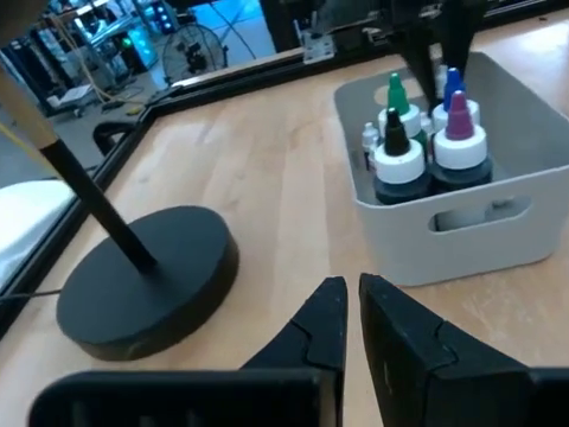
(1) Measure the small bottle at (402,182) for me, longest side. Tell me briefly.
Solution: The maximum extent of the small bottle at (402,182) is roughly 0.045 m.
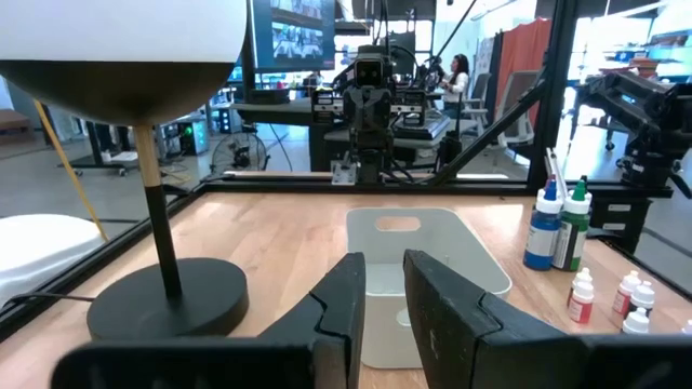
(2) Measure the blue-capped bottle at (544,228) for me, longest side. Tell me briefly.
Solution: The maximum extent of the blue-capped bottle at (544,228) is roughly 0.117 m.
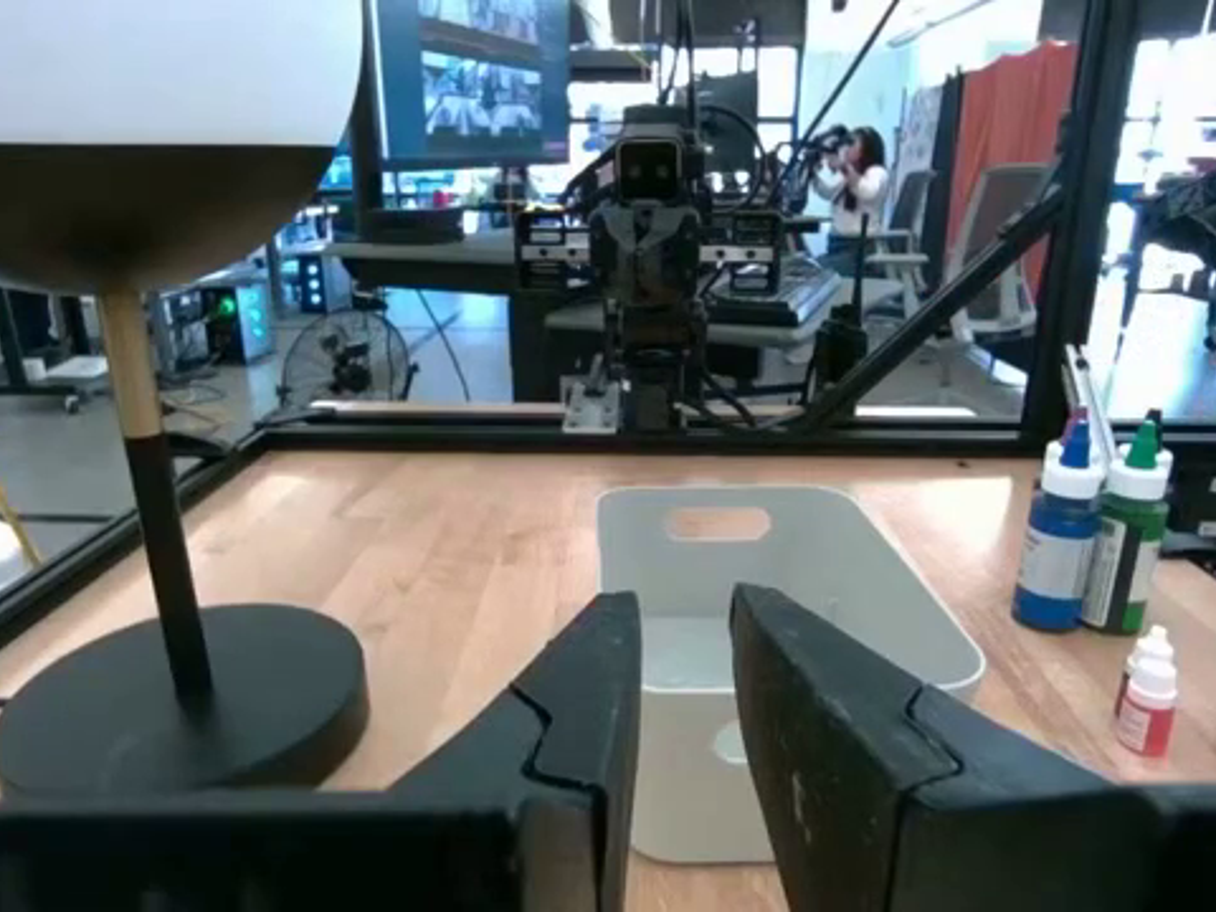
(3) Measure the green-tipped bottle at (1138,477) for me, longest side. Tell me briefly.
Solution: The maximum extent of the green-tipped bottle at (1138,477) is roughly 0.116 m.
